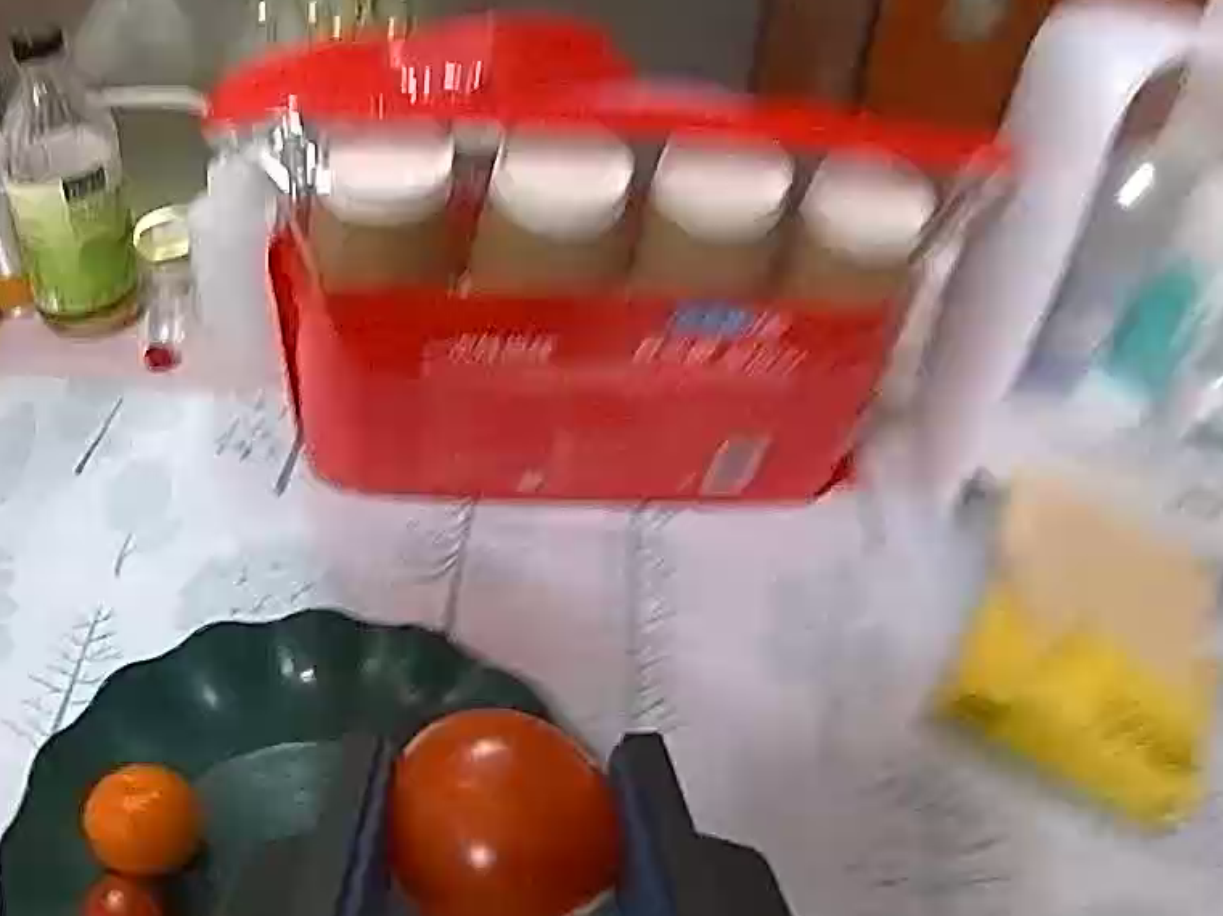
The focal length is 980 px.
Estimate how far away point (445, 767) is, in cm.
10.4
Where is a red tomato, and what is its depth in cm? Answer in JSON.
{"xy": [500, 817], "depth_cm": 9.8}
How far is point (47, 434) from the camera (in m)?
0.522
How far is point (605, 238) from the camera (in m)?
0.377
